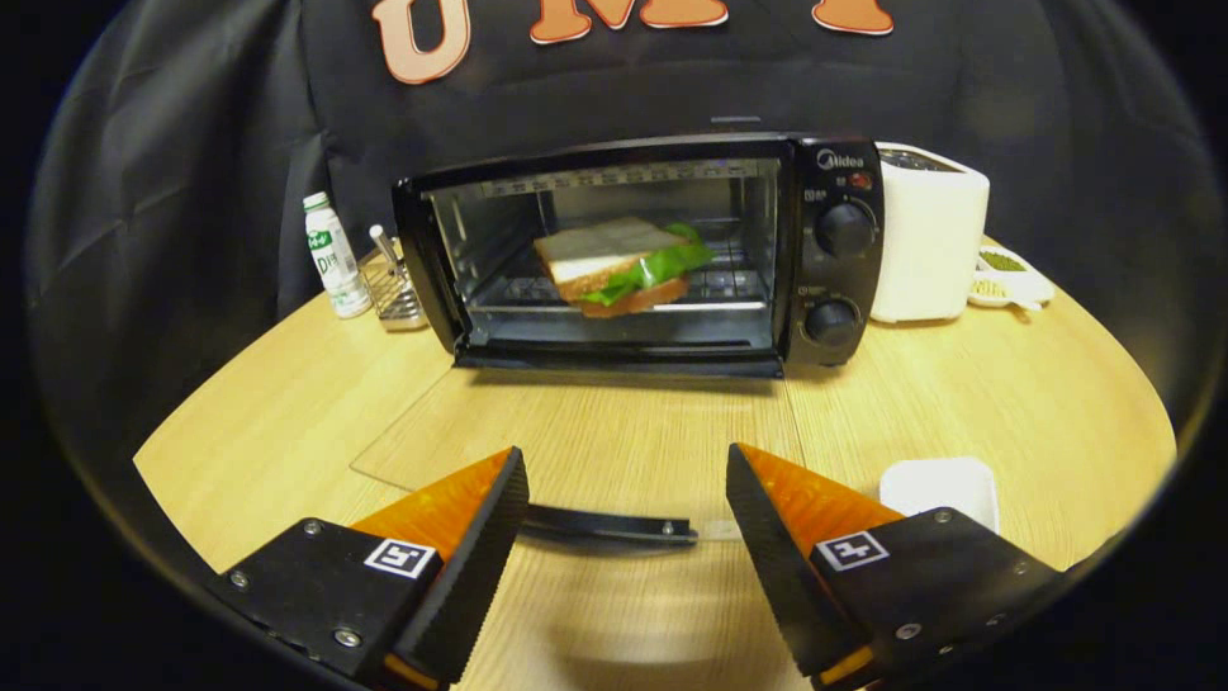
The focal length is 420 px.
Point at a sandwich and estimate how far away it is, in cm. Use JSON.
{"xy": [616, 263], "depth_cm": 26.3}
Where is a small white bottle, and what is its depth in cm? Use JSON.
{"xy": [323, 231], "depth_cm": 40.8}
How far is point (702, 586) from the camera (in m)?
0.155
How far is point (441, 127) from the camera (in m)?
0.719
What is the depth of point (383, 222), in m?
0.860
